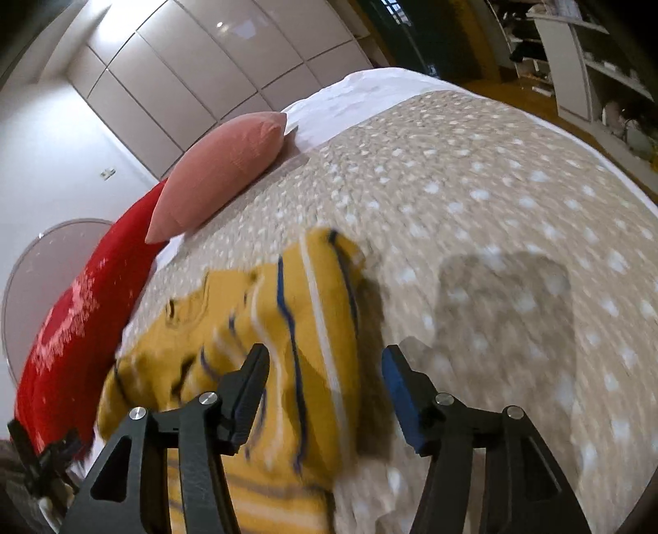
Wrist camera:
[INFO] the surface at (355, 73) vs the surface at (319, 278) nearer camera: the surface at (319, 278)
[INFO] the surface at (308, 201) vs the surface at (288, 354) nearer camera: the surface at (288, 354)
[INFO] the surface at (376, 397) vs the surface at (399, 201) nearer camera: the surface at (376, 397)
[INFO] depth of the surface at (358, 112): 0.456 metres
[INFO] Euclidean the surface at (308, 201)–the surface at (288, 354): 0.225 metres
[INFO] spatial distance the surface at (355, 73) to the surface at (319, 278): 1.162 metres
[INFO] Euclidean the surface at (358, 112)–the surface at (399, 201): 0.390 metres
